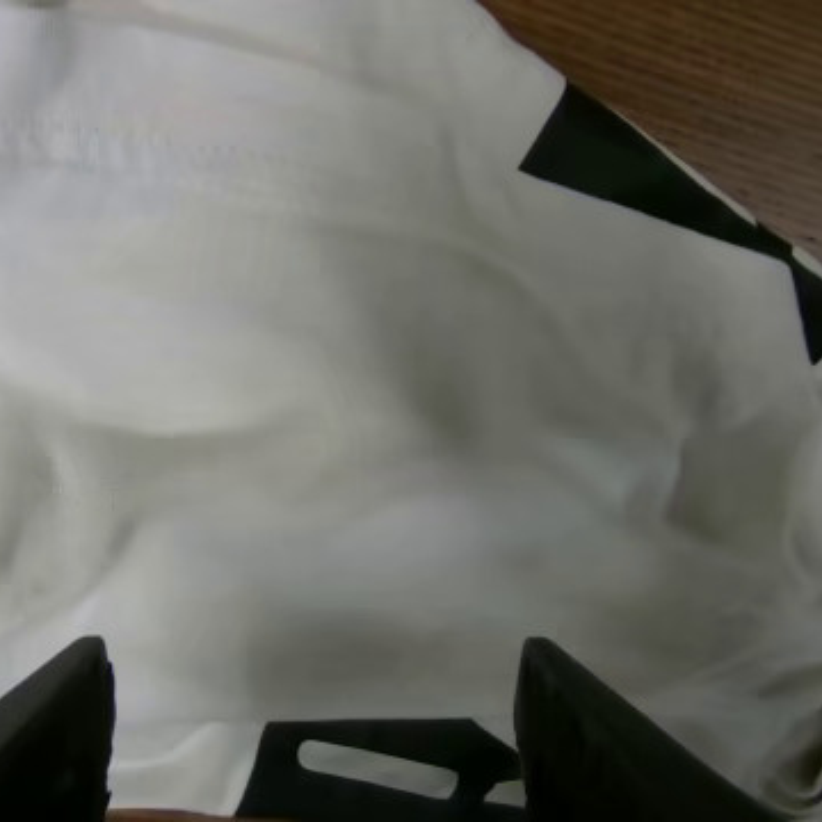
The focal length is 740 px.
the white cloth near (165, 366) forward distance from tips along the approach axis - 7 cm
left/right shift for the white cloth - left by 3 cm
